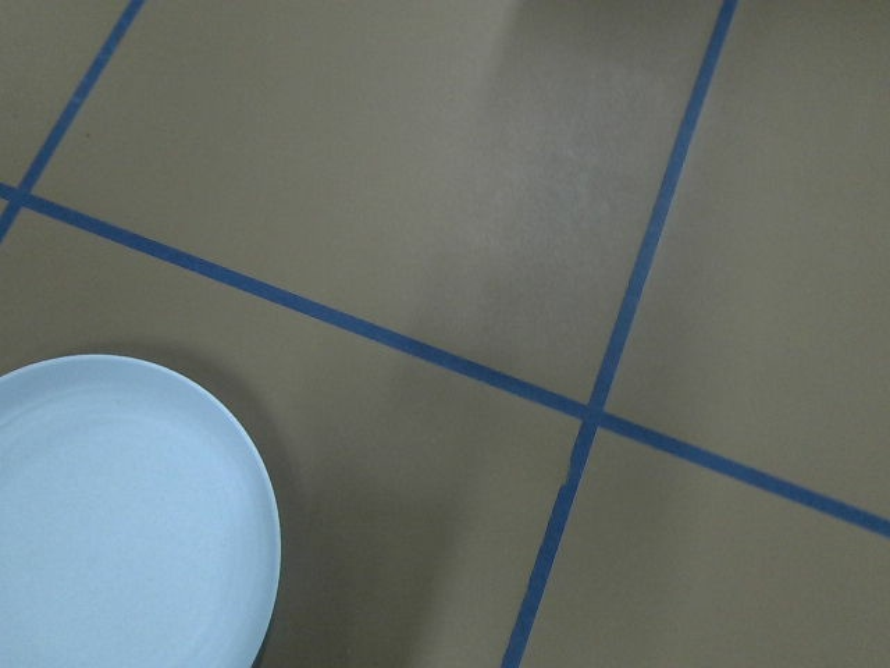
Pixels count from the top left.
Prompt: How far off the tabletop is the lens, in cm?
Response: 39.6

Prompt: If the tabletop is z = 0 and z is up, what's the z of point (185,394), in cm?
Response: 2.1

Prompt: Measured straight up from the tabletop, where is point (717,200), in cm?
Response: 0.0

